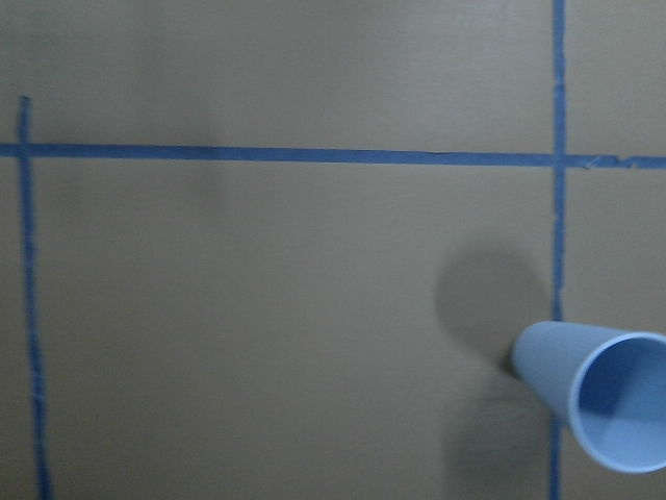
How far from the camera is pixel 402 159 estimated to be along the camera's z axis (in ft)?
1.214

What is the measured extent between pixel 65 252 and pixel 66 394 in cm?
10.7

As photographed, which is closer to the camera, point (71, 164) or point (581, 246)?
point (71, 164)

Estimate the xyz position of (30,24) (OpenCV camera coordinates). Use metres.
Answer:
(-0.220, -0.166, 0.349)

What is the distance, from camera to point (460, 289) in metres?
0.378

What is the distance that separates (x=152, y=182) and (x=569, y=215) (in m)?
0.322

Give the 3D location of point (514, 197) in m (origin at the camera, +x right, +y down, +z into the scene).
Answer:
(0.141, -0.043, 0.377)

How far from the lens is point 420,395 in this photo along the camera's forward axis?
1.246 ft

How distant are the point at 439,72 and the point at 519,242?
0.475ft

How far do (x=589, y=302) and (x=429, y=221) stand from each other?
145 millimetres

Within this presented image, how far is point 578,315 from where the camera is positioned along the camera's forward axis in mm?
385

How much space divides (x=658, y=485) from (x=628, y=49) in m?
0.354

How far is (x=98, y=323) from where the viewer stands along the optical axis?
0.362 m

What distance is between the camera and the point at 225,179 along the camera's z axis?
0.363 meters

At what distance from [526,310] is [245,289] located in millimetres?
220

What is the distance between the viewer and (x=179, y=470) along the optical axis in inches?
14.61

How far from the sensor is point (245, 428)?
373 mm

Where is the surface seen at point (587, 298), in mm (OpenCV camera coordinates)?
(202, 36, 385)

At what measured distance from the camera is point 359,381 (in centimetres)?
37.6

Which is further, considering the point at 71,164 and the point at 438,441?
the point at 438,441
